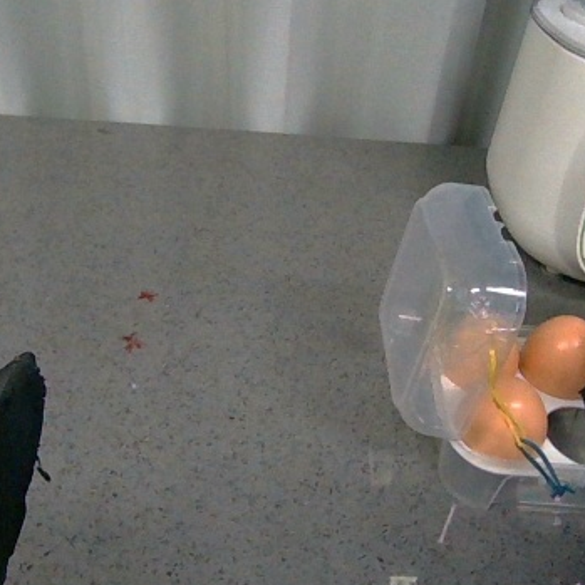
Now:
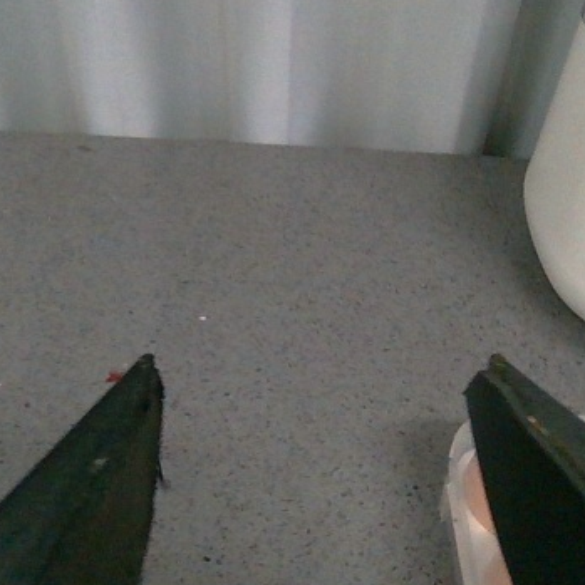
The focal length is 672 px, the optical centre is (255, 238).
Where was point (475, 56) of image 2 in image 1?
[446, 54]
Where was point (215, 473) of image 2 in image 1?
[234, 360]
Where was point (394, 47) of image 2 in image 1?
[377, 46]
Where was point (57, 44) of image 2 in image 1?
[84, 37]
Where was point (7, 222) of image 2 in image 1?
[40, 184]
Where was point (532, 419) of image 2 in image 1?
on the gripper
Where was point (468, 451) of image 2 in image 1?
[440, 326]
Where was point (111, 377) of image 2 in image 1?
[142, 296]
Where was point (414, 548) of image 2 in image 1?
[398, 410]
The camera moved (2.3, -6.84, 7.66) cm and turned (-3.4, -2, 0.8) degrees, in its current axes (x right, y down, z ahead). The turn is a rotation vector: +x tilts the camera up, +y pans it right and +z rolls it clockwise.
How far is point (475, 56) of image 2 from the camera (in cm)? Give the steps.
Same point in image 1: (446, 54)
Lens distortion: small
With the camera's turn undone = (446, 54) rotated by (3.4, 2, -0.8) degrees = (472, 5)
Disparity in y = 5 − 56 = -51 px
Pixels from centre = 5 − 238 = -233 px
Depth = (focal length × move down − pixels from centre × move ahead) / disparity = (672 × (-6.84) − (-233) × 7.66) / (-51) = (-4596.48 − (-1784.78)) / (-51) = -2811.7 / (-51) = 55.1 cm
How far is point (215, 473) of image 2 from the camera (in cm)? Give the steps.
Same point in image 1: (234, 360)
Lens distortion: small
With the camera's turn undone = (234, 360) rotated by (3.4, 2, -0.8) degrees = (259, 319)
Disparity in y = 319 − 473 = -154 px
Pixels from centre = 319 − 238 = 81 px
Depth = (focal length × move down − pixels from centre × move ahead) / disparity = (672 × (-6.84) − 81 × 7.66) / (-154) = (-4596.48 − 620.46) / (-154) = -5216.94 / (-154) = 33.9 cm
